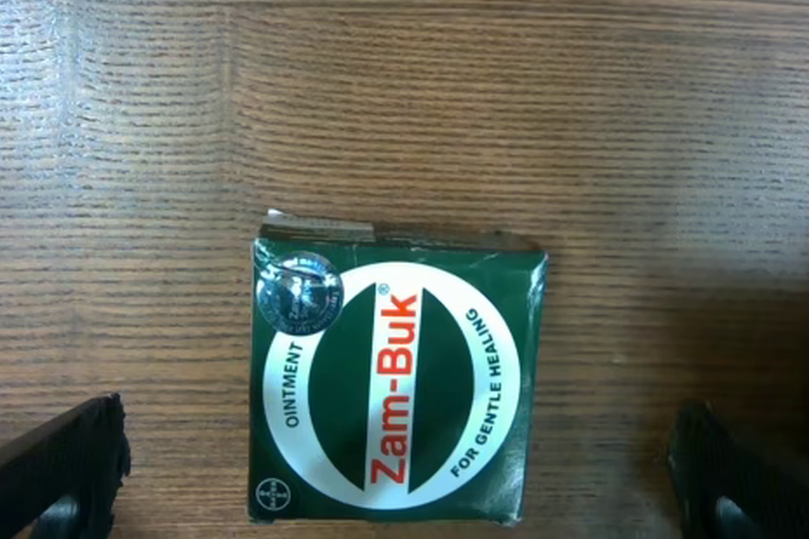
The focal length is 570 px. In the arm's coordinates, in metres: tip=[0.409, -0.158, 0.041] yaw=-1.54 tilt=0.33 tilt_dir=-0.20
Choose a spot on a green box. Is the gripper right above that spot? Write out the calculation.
Green box: at (397, 312)
Spot straight below the gripper: (386, 365)
Offset right in the image ≈ 0.002 m
Offset up in the image ≈ 0.012 m
Image right, in the arm's axes = (cos(yaw), sin(yaw)) = (cos(-1.54), sin(-1.54)) = (0.031, -1.000)
Image up, in the arm's axes = (-sin(yaw), cos(yaw)) = (1.000, 0.031)
Move = offset right × image right + offset up × image up = 0.002 × (0.031, -1.000) + 0.012 × (1.000, 0.031) = (0.012, -0.002) m
Goal = tip + move = (0.409, -0.158) + (0.012, -0.002) = (0.421, -0.160) m
Length of the move = √(0.012² + (-0.002)²) = 0.012 m
Lined up (within 0.02 m)? 0.012 < 0.02, so yes
